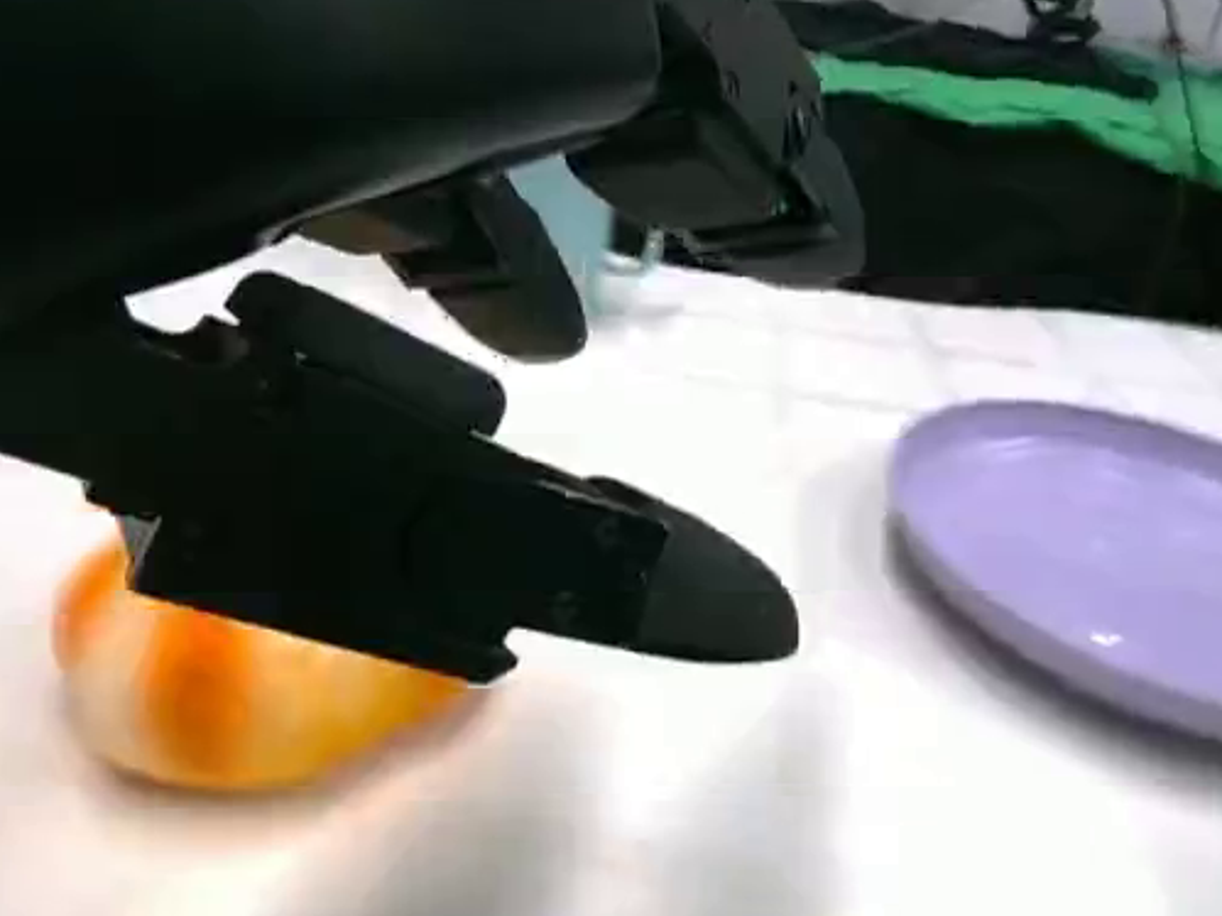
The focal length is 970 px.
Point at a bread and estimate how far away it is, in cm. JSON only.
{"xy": [226, 694], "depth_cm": 20.9}
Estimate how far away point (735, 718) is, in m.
0.263
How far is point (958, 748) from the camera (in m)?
0.264
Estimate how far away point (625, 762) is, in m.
0.243
